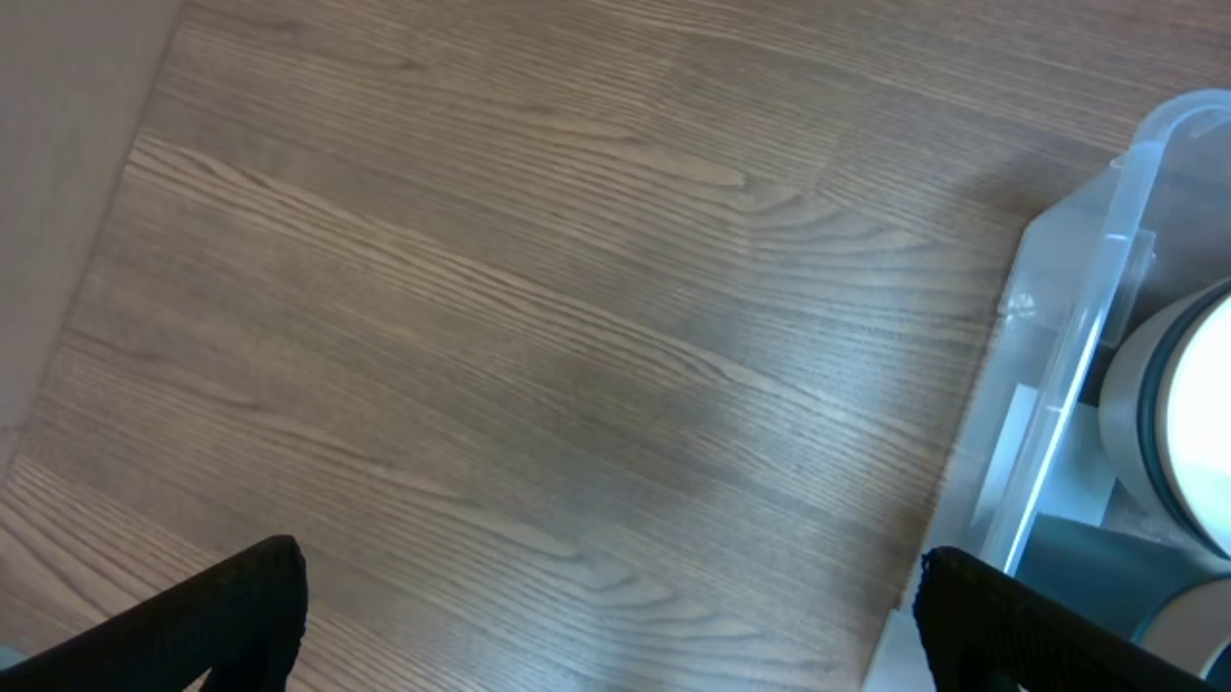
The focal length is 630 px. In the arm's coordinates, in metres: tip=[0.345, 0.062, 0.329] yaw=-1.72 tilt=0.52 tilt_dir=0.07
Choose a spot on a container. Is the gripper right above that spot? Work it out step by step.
Container: pixel (1126, 248)
Where the gripper would land: (675, 421)
Error right in the picture ~ 0.201 m
Error up in the picture ~ 0.088 m
Picture right, in the arm's axes = (cos(yaw), sin(yaw)) = (cos(-1.72), sin(-1.72)) = (-0.149, -0.989)
Picture up, in the arm's axes = (-sin(yaw), cos(yaw)) = (0.989, -0.149)
Move = error right * picture right + error up * picture up = 0.201 * (-0.149, -0.989) + 0.088 * (0.989, -0.149) = (0.057, -0.212) m
Target = tip + move = (0.345, 0.062) + (0.057, -0.212) = (0.402, -0.150) m
Length of the move = sqrt(0.057**2 + (-0.212)**2) = 0.220 m
Lined up (within 0.02 m)? 0.220 >= 0.02, so no
